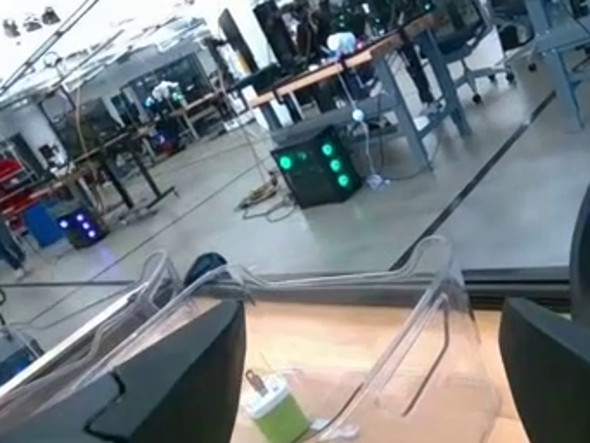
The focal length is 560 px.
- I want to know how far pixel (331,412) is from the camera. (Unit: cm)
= 41.1
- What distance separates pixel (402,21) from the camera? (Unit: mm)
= 3562
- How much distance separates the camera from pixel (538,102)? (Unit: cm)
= 362.9
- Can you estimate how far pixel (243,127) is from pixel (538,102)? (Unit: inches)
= 111.7
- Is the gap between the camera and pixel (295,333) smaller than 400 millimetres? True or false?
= false
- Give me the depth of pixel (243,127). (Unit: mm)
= 5516
